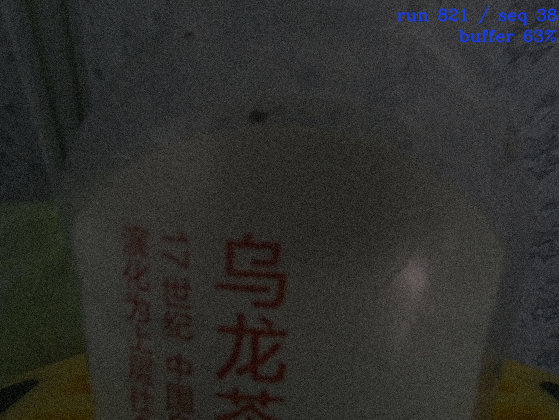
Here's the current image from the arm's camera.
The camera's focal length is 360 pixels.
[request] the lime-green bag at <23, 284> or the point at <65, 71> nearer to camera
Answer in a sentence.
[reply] Between the point at <65, 71> and the lime-green bag at <23, 284>, the nearer to the camera turns out to be the lime-green bag at <23, 284>.
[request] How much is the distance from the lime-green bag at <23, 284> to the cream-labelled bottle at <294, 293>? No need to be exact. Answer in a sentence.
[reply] Between the lime-green bag at <23, 284> and the cream-labelled bottle at <294, 293>, the distance is 20 centimeters.
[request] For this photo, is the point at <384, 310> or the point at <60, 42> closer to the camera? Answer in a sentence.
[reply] Comparing the point at <384, 310> with the point at <60, 42>, the nearer to the camera is the point at <384, 310>.
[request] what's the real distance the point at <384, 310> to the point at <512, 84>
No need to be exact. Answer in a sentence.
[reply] The actual distance between the point at <384, 310> and the point at <512, 84> is close to 23 centimeters.
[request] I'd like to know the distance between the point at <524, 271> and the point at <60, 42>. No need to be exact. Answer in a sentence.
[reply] The real-world distance between the point at <524, 271> and the point at <60, 42> is approximately 43 centimeters.
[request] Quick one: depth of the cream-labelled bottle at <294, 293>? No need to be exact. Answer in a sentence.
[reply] The z-distance from the camera to the cream-labelled bottle at <294, 293> is 5 centimeters.
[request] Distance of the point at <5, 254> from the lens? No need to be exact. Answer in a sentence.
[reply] Along the camera's viewing axis, the point at <5, 254> is 17 centimeters out.
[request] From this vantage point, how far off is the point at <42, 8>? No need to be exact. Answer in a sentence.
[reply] From the look of it, the point at <42, 8> is 25 centimeters from the camera.
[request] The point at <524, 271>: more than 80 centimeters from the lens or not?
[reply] nope
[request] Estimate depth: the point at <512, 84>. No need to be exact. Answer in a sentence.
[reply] The camera is separated from the point at <512, 84> by 22 centimeters.
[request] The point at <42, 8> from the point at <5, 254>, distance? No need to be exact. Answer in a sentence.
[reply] A string stretched from the point at <42, 8> to the point at <5, 254> would measure 18 centimeters.
